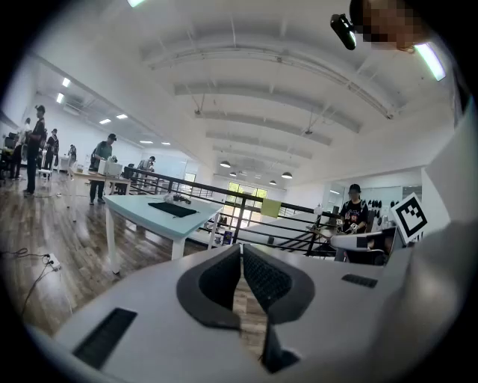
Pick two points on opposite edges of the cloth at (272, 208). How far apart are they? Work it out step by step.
True size ≈ 29.2 cm
Edge pixels: (261, 206), (279, 210)
Size in the image = sqrt((279 - 261)^2 + (210 - 206)^2) = 18 px
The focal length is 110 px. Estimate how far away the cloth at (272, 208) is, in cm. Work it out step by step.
Depth = focal length * true size / size in the image = 110 * 29.2 / 18 = 178.4 cm
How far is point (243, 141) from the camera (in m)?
5.235
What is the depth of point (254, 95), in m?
2.375
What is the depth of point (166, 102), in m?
2.496
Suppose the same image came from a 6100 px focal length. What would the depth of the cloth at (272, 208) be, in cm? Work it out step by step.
Depth = focal length * true size / size in the image = 6100 * 29.2 / 18 = 9895.6 cm
